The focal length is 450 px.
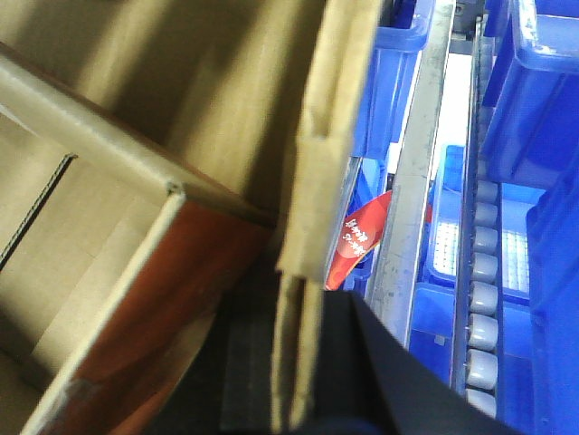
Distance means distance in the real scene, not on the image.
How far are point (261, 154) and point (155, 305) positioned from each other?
14.5 cm

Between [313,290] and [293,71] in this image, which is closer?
[313,290]

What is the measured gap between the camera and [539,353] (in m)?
0.380

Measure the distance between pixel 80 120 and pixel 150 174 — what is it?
1.17 inches

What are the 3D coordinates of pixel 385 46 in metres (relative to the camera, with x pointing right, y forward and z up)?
(0.092, 0.426, 0.149)

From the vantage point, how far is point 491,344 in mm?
427

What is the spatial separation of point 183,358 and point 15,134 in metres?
0.208

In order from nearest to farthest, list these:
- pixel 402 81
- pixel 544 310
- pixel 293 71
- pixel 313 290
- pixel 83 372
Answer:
pixel 313 290, pixel 83 372, pixel 293 71, pixel 544 310, pixel 402 81

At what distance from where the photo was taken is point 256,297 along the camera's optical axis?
0.336 ft

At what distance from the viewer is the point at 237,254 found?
168 mm

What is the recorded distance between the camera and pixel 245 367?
82 millimetres

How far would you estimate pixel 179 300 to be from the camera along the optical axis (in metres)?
0.134

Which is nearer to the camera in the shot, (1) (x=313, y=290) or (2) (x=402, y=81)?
(1) (x=313, y=290)

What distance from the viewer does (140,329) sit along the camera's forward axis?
123 millimetres

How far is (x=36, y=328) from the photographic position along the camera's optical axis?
0.260 metres

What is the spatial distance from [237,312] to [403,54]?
1.278 ft

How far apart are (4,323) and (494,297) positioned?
0.420 meters

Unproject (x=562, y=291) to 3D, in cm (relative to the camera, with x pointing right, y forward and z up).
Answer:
(22.7, 37.5, -7.3)

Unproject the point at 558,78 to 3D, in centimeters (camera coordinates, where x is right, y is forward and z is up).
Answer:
(25.7, 42.9, 11.9)

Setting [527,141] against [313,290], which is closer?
[313,290]

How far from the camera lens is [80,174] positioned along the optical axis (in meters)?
0.275

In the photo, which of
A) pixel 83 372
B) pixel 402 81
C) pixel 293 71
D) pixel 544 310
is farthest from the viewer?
pixel 402 81

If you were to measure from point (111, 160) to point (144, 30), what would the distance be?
0.192 metres
